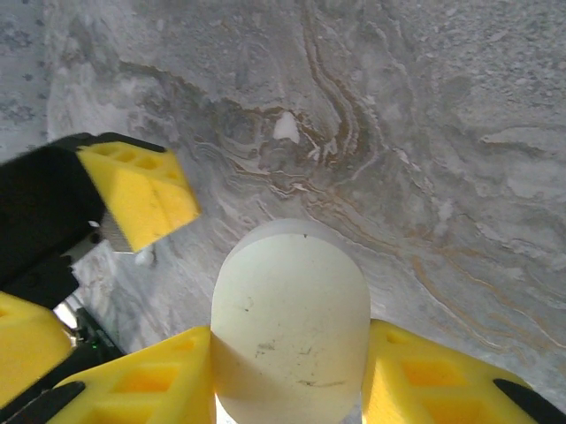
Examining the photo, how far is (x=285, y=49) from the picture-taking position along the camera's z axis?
0.679ft

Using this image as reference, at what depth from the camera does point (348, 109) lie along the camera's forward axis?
182mm

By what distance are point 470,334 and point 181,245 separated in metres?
0.24

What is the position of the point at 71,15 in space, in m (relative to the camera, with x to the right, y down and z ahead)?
(-0.276, -0.256, 0.444)

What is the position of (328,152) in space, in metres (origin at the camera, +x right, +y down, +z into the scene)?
(0.025, -0.034, 0.193)

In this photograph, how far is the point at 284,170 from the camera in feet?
0.71

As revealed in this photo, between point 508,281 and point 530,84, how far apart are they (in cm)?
7.7

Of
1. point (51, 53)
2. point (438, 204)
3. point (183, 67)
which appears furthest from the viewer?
point (51, 53)

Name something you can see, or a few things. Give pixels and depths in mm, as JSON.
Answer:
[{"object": "white charging case", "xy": [290, 309], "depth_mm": 82}]

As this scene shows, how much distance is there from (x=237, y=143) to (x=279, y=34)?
0.08 metres

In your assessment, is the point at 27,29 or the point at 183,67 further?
the point at 27,29

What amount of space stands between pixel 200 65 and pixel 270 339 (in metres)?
0.24

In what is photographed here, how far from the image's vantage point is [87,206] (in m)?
0.18

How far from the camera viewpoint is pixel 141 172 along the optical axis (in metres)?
0.15

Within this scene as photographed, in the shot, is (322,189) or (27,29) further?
(27,29)

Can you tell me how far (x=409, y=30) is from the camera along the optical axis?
157 mm

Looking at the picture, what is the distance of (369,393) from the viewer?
7.5cm

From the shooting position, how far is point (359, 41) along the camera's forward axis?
0.571ft
